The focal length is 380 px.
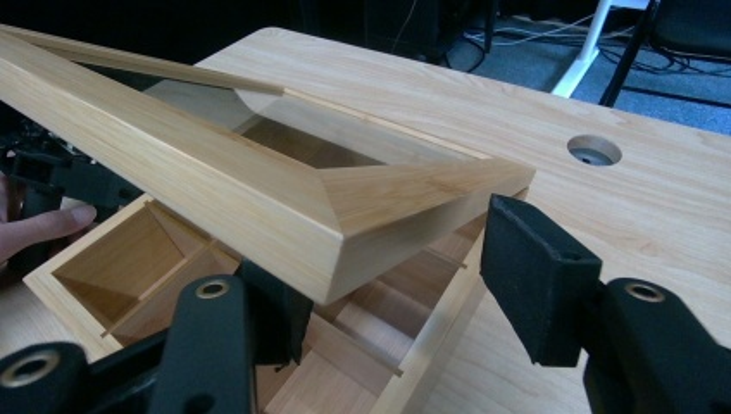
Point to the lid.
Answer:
(199,171)

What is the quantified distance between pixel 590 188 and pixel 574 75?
1.43 meters

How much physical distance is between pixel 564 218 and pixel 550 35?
1846 millimetres

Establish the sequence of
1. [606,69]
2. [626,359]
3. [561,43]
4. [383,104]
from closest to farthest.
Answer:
[626,359], [383,104], [606,69], [561,43]

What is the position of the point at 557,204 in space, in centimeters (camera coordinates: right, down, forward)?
(17.2, -0.3, 33.1)

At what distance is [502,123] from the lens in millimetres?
416

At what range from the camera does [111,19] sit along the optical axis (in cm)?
96.6

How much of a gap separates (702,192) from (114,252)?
47.9 cm

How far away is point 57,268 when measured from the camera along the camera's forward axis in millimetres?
230

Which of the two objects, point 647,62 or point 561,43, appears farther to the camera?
point 561,43

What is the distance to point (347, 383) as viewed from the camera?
0.24m

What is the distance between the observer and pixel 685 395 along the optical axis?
4.8 cm

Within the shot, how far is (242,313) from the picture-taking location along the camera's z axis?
0.06 meters

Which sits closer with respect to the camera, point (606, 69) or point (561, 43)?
point (606, 69)

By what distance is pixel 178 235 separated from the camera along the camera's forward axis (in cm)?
26.2

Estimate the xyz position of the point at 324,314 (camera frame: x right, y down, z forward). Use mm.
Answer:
(-26, 72, 253)

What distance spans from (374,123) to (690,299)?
26.3cm

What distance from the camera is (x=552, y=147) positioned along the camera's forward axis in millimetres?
383
